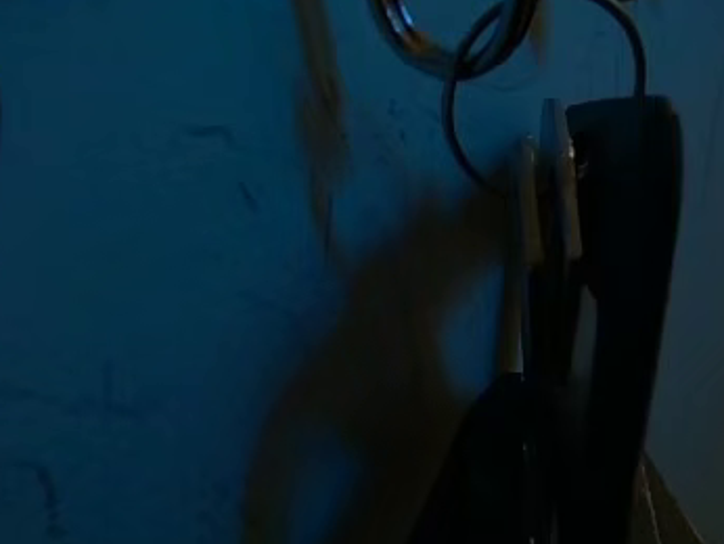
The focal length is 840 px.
Q: how far the surface at [438, 243] from the surface at [513, 105]
Measure in centimetres. Digits only.
A: 2.1
Q: Tell me how far it is between the surface at [239, 496] and the keys at [563, 195]. Measure in centimetres. Digits only.
A: 4.5
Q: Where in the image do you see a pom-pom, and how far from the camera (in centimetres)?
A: Not found.
Q: If I drew a straight line from the surface at [515, 325] to the surface at [204, 287], how long would it be? Measure in centimetres. Digits only.
A: 5.7
